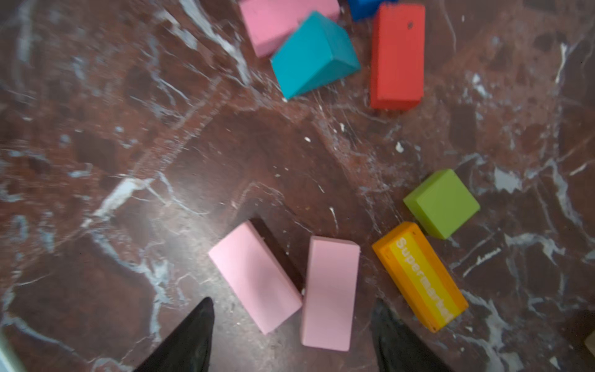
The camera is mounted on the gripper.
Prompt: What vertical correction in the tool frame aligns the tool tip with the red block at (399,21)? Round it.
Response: Up by 0.12 m

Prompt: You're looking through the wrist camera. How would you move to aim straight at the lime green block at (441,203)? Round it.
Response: Right by 0.10 m and up by 0.02 m

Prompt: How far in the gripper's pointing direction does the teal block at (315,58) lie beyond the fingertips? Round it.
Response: Around 0.08 m

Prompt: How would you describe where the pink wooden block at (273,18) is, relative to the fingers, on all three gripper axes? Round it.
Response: Left by 0.01 m, up by 0.12 m and forward by 0.11 m

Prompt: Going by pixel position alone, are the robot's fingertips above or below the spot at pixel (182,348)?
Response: Above

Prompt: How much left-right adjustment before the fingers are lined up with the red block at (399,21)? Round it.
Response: Right by 0.07 m

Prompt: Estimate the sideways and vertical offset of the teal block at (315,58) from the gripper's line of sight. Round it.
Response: Right by 0.02 m and up by 0.10 m

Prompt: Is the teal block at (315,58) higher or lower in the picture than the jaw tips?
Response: Higher

